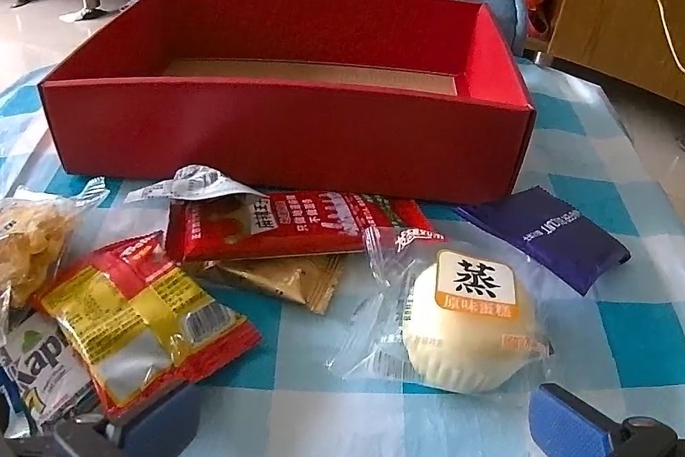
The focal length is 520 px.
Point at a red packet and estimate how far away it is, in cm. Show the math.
Pixel: (279, 225)
Edges: (167, 231), (423, 215)
Size in pixels = √((423 − 167)² + (231 − 215)²) = 256 px
Actual size ≈ 14.0 cm
Depth = focal length × actual size ÷ size in pixels = 520 × 14.0 ÷ 256 = 28.4 cm
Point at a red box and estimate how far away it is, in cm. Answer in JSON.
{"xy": [298, 87], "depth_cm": 24.9}
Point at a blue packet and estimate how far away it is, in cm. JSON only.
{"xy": [533, 221], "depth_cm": 26.4}
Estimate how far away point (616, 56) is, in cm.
79.0
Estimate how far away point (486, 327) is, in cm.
19.9
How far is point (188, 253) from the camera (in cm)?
24.0
